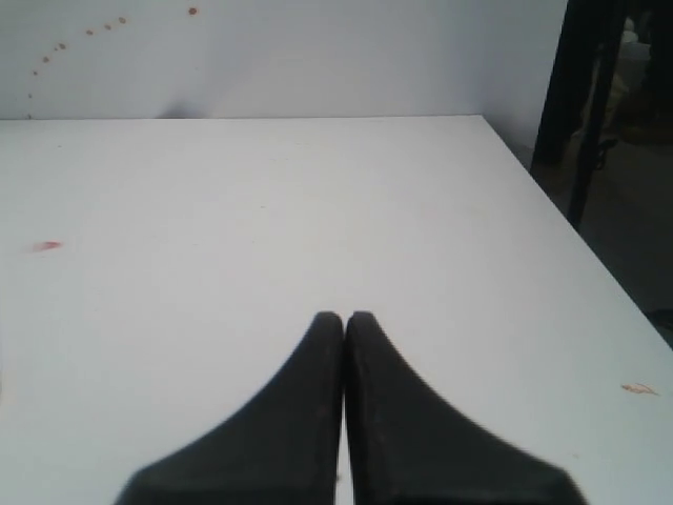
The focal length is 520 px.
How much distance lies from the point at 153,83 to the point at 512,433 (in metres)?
0.599

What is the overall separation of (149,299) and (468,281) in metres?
0.255

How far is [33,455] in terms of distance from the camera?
0.290 m

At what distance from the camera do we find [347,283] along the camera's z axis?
1.387ft

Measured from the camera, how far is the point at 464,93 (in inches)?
28.63

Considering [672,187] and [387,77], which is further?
[672,187]

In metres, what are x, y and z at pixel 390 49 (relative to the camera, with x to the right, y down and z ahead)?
(0.073, -0.237, 0.684)

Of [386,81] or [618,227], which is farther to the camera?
[618,227]

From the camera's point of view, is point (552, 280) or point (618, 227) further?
point (618, 227)

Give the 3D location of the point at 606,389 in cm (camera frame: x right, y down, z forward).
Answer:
(17.5, 10.3, 33.8)

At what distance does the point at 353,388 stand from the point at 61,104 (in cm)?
72.7

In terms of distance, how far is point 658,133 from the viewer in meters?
2.420

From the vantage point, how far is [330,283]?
0.422 metres

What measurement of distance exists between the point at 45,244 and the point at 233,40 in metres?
0.348

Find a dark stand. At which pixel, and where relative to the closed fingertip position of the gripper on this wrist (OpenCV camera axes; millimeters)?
(593, 124), offset (387, -193, 668)

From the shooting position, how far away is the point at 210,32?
2.144 ft

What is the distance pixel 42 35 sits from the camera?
2.099 feet

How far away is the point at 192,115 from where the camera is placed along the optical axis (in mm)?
715
